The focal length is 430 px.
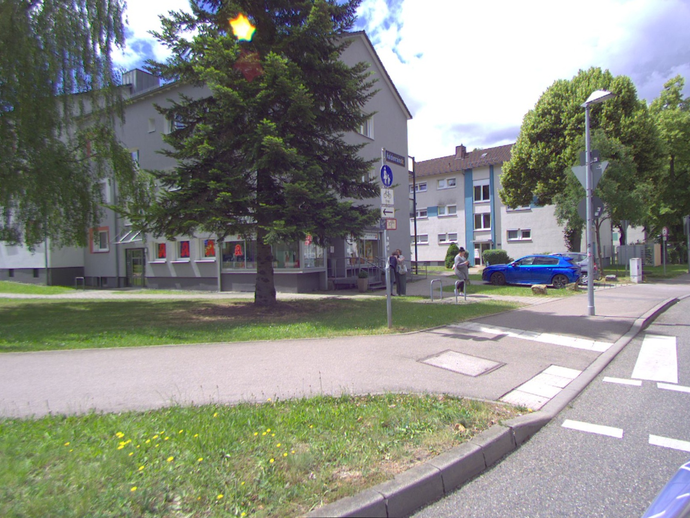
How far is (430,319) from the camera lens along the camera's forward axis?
354 inches

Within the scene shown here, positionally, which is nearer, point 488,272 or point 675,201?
point 488,272

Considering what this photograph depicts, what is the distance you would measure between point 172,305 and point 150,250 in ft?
33.1

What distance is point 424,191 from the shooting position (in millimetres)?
44162

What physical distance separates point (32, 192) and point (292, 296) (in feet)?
28.4

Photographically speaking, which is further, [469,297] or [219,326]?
[469,297]

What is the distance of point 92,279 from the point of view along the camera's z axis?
25.6 meters

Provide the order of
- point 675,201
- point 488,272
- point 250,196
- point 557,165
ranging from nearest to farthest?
point 250,196
point 488,272
point 557,165
point 675,201

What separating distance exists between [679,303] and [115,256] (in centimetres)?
2566

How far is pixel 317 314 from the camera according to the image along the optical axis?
1047cm

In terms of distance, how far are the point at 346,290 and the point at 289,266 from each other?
2600 mm

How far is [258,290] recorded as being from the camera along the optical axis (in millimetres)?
12434

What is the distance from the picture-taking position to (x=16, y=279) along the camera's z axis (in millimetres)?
27102

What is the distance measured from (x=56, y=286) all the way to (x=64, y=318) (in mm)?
15342

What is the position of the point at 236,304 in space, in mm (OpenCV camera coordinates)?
(-3392, 1354, 13441)

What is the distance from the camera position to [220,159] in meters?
11.3

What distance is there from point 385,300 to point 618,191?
17818mm

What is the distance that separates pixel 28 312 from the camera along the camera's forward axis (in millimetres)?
12990

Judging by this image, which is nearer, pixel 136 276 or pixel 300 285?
pixel 300 285

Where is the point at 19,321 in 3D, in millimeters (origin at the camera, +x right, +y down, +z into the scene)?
(-8079, 1490, 10771)

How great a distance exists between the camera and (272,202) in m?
10.8

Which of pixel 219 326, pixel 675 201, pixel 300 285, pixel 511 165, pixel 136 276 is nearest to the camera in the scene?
pixel 219 326

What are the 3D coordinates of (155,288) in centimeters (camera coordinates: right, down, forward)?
(-937, 141, 2130)
